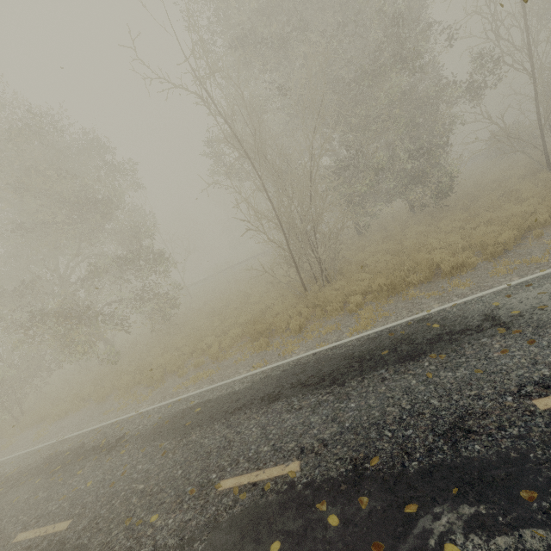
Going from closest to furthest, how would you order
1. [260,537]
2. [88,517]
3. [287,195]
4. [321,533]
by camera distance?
[321,533] → [260,537] → [88,517] → [287,195]

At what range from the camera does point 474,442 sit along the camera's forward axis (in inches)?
143

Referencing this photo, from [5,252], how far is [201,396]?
58.0 ft

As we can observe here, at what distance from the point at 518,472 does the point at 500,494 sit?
1.18ft

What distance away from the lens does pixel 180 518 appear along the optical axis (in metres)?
4.50

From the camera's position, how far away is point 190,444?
244 inches

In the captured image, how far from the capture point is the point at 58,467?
25.7 ft

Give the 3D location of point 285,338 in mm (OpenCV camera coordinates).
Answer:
(357, 2284, 9945)

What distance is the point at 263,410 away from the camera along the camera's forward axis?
245 inches

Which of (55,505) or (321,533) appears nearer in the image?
(321,533)

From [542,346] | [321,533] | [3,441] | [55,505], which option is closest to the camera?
[321,533]

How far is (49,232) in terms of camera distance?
41.0 ft

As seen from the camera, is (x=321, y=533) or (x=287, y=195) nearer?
(x=321, y=533)

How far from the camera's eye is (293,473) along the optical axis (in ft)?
14.3

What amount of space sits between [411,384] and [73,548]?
6705 millimetres

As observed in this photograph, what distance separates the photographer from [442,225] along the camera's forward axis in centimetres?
1378

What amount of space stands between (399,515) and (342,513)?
70 centimetres

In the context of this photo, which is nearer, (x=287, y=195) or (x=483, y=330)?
(x=483, y=330)

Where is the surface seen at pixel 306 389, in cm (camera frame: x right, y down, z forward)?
(70, 260, 627)

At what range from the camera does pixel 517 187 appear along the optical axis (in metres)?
14.0

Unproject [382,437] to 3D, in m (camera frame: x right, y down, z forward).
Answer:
(1.66, 2.52, 4.27)

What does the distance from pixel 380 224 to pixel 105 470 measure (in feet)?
63.6

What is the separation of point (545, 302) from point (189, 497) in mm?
7736
